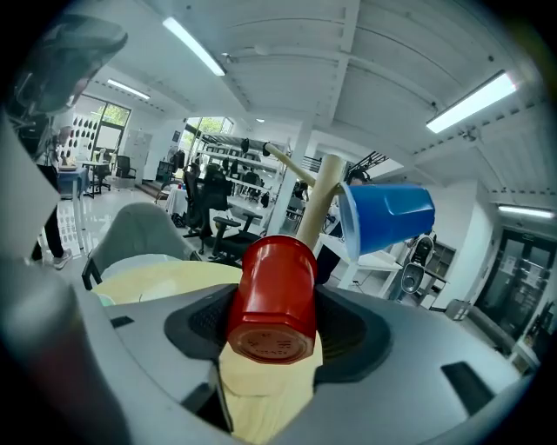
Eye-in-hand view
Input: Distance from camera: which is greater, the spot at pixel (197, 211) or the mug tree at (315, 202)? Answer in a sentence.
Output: My answer is the spot at pixel (197, 211).
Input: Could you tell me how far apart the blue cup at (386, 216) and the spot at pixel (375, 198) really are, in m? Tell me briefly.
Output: About 0.018m apart.
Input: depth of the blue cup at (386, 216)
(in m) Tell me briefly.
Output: Roughly 0.090m.
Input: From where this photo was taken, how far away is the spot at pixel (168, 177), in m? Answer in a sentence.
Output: The spot at pixel (168, 177) sits about 4.426m away.
